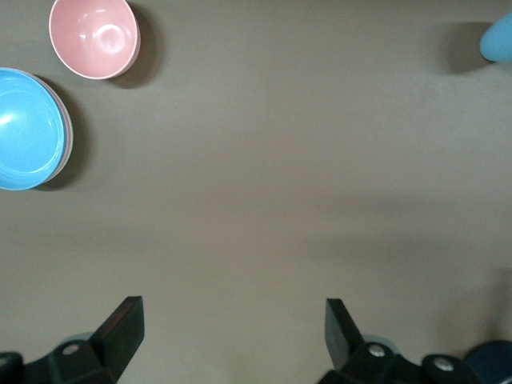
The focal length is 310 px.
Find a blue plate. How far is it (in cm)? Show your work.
Position in the image: (27, 128)
Edge pixels: (32, 78), (32, 187)
Span in the image = 187 - 78 = 109 px
Physical span ≈ 18.2 cm
Depth = focal length · physical span / span in the image = 310 · 18.2 / 109 = 51.8 cm
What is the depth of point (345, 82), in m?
0.509
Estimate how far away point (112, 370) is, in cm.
11.6
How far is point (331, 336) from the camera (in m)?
0.136
